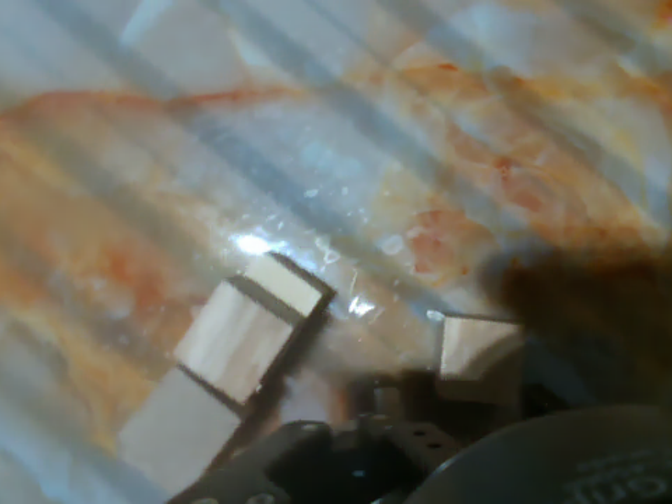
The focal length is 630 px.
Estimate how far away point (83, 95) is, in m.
0.269
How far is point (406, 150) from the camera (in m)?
0.264
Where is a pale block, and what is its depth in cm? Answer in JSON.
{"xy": [228, 349], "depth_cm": 20.7}
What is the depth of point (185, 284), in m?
0.266
